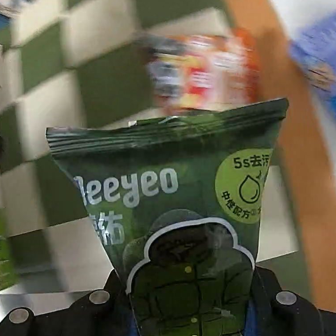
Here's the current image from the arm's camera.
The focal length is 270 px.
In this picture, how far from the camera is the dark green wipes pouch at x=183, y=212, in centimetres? Looks like 7.7 cm.
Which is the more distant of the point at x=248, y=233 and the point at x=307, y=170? It would be the point at x=307, y=170.
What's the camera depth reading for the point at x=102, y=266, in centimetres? The camera is 24.8 cm from the point at x=102, y=266.
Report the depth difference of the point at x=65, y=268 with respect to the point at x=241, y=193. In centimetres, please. It's 18.5 cm deeper.
